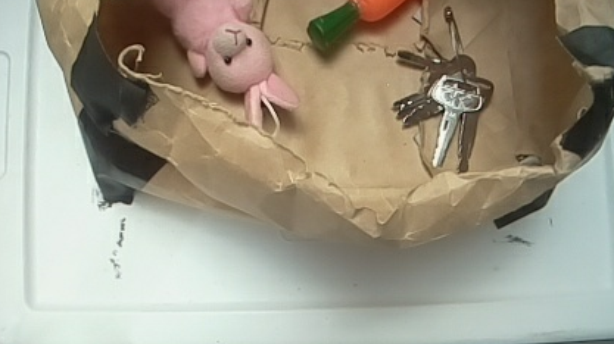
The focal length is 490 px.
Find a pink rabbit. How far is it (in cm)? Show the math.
Pixel: (208, 13)
Edge pixels: (191, 65), (256, 28)
Apparent size = sqrt((256 - 191)^2 + (65 - 28)^2) = 75 px
Physical size ≈ 4.3 cm
Distance = focal length * physical size / apparent size = 490 * 4.3 / 75 = 28.1 cm
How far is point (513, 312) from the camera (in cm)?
28.2
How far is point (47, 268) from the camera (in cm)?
29.3
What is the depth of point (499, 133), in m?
0.289
